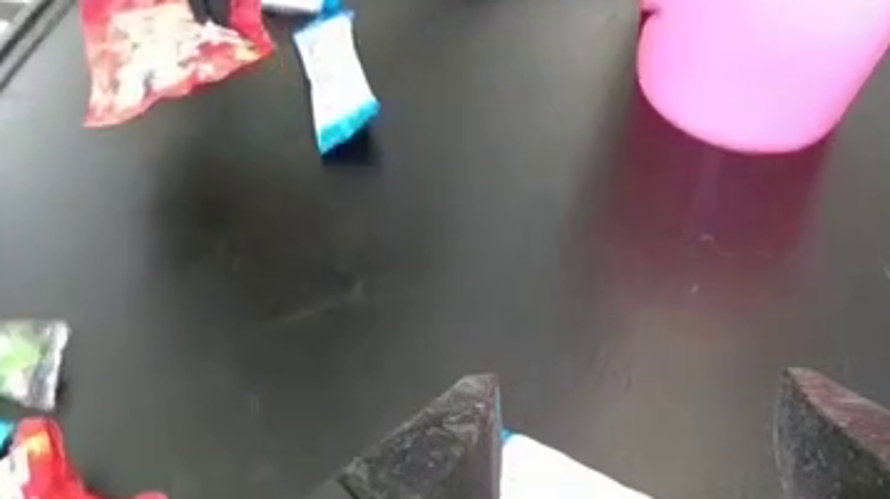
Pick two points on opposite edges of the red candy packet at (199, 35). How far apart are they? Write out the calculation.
Physical size: about 8.6 cm
Edge pixels: (89, 62), (262, 20)
Apparent size = sqrt((262 - 89)^2 + (62 - 20)^2) = 178 px
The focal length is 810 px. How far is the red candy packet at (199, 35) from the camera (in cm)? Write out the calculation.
Depth = focal length * physical size / apparent size = 810 * 8.6 / 178 = 39.1 cm
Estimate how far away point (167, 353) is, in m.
0.30
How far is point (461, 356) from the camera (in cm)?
31.1
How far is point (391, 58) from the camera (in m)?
0.42
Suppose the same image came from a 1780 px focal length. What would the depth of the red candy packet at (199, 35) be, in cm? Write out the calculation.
Depth = focal length * physical size / apparent size = 1780 * 8.6 / 178 = 86.0 cm
